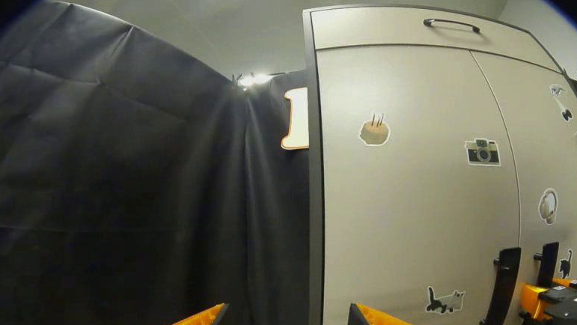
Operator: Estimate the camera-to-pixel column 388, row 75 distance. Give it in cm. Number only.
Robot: 30.1
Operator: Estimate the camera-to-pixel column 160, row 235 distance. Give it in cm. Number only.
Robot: 58.9
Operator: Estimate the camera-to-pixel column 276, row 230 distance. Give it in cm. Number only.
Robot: 95.7
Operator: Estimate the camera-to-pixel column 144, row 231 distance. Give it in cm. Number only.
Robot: 54.3
